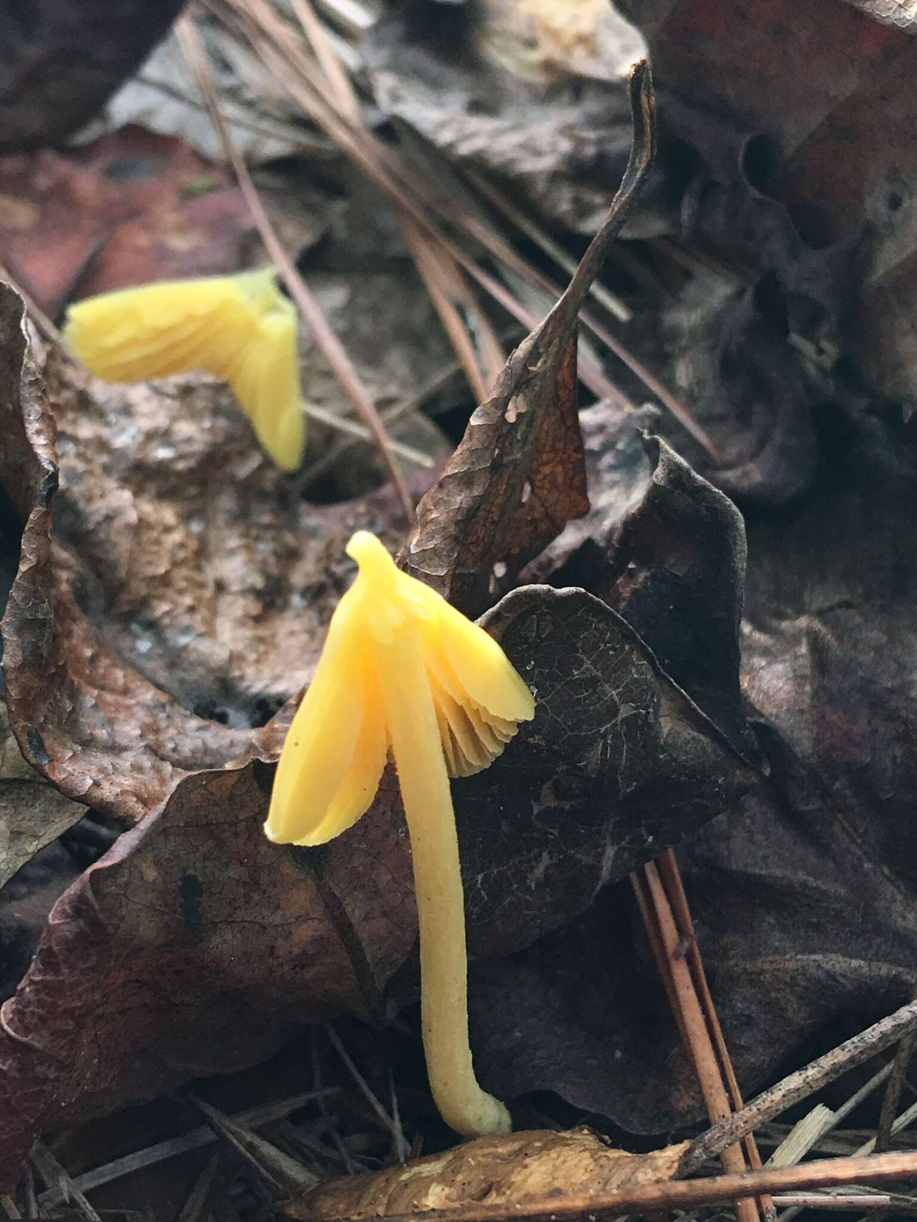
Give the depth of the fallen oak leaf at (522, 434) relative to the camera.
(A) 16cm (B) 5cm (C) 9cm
(A) 16cm
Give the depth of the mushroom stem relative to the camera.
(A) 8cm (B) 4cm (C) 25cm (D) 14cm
(D) 14cm
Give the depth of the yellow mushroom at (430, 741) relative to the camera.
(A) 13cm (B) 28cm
(A) 13cm
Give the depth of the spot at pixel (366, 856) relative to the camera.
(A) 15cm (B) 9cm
(A) 15cm
